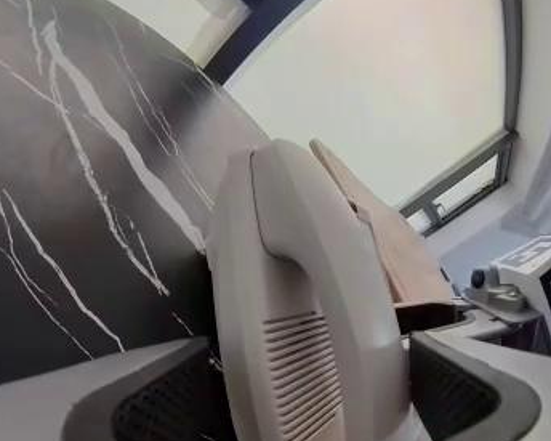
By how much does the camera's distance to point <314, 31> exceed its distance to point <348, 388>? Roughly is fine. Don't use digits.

twenty-three inches

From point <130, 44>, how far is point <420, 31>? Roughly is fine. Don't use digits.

thirty-nine inches

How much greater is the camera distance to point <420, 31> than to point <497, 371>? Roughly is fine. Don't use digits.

twenty-five inches

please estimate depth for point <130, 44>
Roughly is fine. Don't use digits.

ten inches

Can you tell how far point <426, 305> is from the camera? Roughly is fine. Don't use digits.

eight inches

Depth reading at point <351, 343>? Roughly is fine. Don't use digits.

three inches

